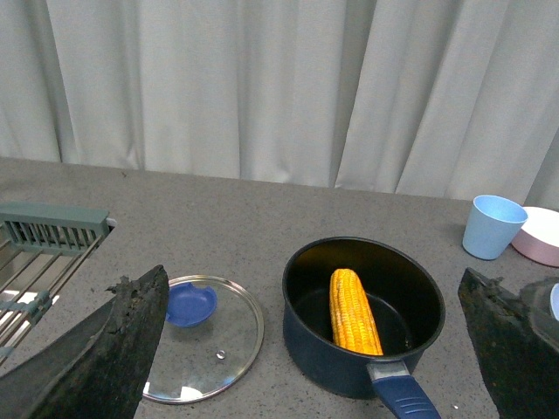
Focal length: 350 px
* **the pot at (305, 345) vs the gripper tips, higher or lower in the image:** Lower.
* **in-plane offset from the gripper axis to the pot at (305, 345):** Right: 15 millimetres, then down: 214 millimetres.
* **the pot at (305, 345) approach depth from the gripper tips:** 153 millimetres.
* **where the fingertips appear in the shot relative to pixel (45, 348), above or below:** Above.
